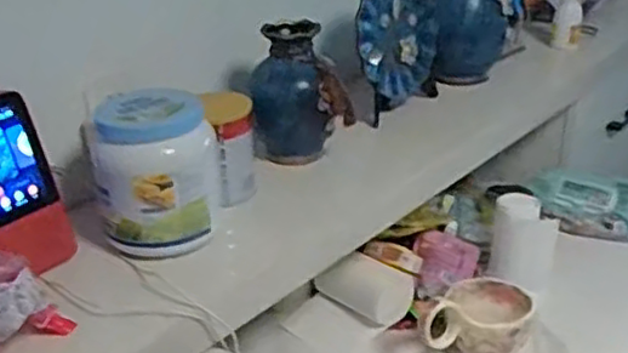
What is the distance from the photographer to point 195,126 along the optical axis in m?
0.884

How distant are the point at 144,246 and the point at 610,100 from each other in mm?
1182

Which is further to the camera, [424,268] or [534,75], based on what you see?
[534,75]

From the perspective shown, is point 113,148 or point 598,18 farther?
point 598,18

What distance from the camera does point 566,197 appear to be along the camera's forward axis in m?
1.467

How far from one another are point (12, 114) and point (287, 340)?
48.4 centimetres

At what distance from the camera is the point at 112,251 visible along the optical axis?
852 mm

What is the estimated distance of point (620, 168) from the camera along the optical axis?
5.768 feet

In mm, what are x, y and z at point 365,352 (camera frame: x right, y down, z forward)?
(71, 247, 1091)

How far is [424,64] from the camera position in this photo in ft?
4.438

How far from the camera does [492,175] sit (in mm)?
1423

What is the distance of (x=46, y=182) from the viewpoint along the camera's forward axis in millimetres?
880

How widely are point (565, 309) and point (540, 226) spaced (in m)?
0.137

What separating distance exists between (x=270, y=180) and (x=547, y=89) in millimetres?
608

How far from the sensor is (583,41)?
1.636m

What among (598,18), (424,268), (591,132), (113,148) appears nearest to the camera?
(113,148)

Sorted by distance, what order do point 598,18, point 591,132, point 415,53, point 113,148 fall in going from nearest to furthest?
point 113,148 → point 415,53 → point 591,132 → point 598,18

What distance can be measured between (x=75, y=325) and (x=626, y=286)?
88.2 centimetres

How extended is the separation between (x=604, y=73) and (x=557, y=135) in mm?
193

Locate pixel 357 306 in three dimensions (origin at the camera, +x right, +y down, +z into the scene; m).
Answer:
(0.060, 0.187, 1.122)

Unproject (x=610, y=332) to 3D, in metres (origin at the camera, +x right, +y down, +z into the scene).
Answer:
(0.424, 0.229, 1.175)

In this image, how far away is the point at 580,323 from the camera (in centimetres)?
118.8

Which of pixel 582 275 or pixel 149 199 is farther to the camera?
pixel 582 275
